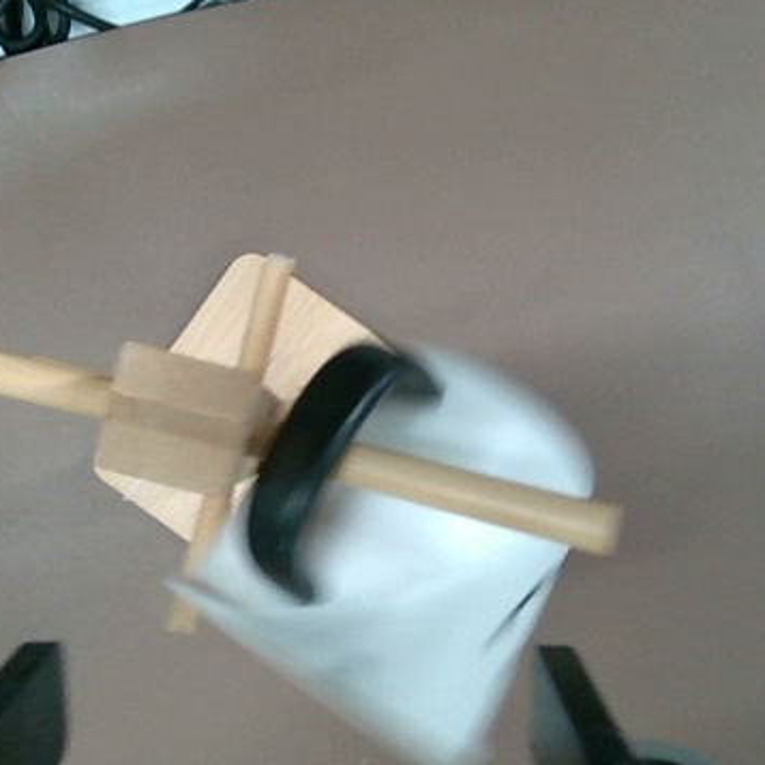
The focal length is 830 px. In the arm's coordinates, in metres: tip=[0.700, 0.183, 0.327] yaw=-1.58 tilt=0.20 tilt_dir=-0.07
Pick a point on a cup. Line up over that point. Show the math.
Cup: pixel (412, 607)
Where the gripper would land: (310, 640)
Gap right in the picture ≈ 0.026 m
Gap up in the picture ≈ 0.010 m
Picture right, in the arm's axes = (cos(yaw), sin(yaw)) = (cos(-1.58), sin(-1.58)) = (-0.009, -1.000)
Picture up, in the arm's axes = (-sin(yaw), cos(yaw)) = (1.000, -0.009)
Move = gap right * picture right + gap up * picture up = 0.026 * (-0.009, -1.000) + 0.010 * (1.000, -0.009) = (0.010, -0.026) m
Target = tip + move = (0.700, 0.183) + (0.010, -0.026) = (0.710, 0.157) m
Length of the move = sqrt(0.010^2 + (-0.026)^2) = 0.028 m
Lined up before moving (within 0.02 m)? 0.028 >= 0.02, so no
